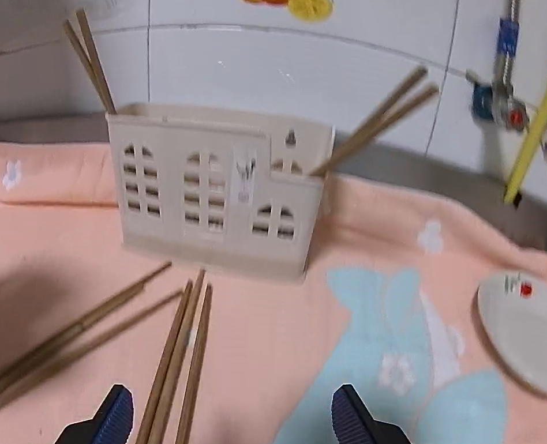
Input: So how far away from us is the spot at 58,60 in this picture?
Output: around 37.1 cm
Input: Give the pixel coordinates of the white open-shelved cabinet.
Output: I don't see the white open-shelved cabinet anywhere in the frame.
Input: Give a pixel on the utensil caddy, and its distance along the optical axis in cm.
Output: 214,196, 29.6 cm
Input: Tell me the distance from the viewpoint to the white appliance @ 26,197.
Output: There isn't a white appliance in this view.
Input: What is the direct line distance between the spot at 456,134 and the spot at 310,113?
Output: around 17.1 cm
